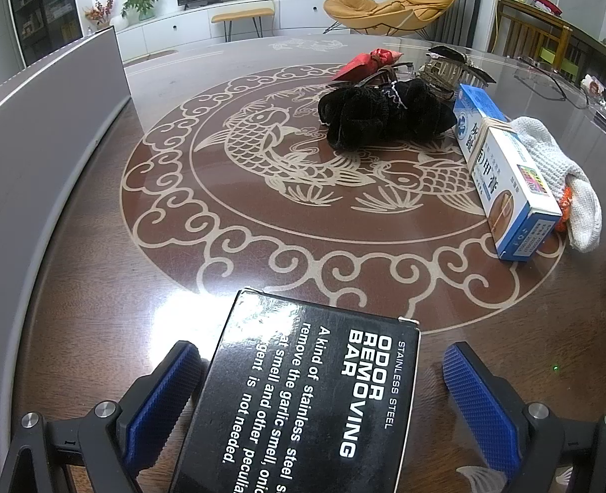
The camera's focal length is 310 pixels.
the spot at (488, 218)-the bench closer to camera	the spot at (488, 218)
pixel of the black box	(297, 437)
